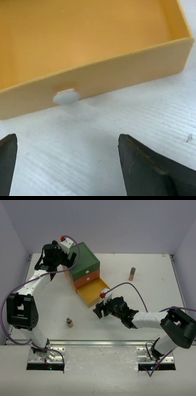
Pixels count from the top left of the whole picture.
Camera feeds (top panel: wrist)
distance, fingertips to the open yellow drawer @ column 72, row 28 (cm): 13.6
